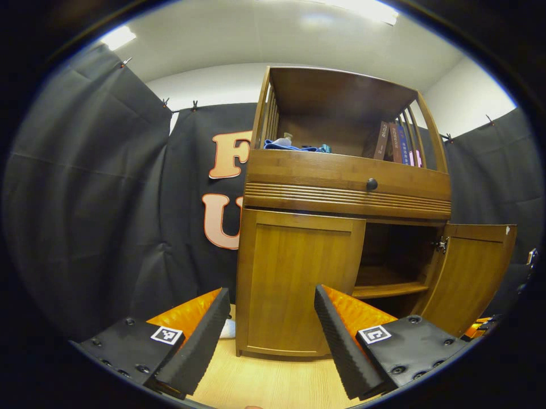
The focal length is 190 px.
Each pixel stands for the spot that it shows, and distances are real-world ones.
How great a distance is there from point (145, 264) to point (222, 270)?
452 millimetres

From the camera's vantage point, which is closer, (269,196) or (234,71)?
(269,196)

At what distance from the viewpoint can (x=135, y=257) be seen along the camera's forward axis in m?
0.717

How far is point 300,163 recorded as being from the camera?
0.386 m

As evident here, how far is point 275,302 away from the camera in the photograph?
0.382m

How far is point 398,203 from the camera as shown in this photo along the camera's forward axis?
0.347 meters

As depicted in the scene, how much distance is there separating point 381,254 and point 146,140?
4.520 ft

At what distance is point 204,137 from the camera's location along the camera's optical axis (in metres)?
1.011

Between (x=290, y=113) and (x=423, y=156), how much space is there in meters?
0.632

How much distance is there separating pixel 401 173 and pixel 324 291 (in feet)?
1.238

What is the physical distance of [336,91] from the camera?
575 millimetres

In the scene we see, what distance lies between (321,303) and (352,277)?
29.7 centimetres

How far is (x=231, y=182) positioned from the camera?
0.949m

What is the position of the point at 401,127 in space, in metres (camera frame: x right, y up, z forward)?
(0.523, 0.358, 0.543)

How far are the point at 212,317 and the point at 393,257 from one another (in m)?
0.743

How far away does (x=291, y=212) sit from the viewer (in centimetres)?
39.0

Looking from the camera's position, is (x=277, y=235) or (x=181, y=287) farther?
(x=181, y=287)

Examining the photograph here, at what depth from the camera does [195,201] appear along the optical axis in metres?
0.982

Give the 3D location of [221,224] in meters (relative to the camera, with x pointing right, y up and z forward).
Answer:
(-0.273, -0.122, 0.932)

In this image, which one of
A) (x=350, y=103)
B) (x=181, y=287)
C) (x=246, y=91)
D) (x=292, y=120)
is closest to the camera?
(x=350, y=103)

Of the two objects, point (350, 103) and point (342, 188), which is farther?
point (350, 103)

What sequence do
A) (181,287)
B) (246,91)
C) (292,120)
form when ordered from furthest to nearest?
1. (246,91)
2. (181,287)
3. (292,120)

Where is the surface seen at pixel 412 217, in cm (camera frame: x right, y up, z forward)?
(32.9, -3.4, 33.9)
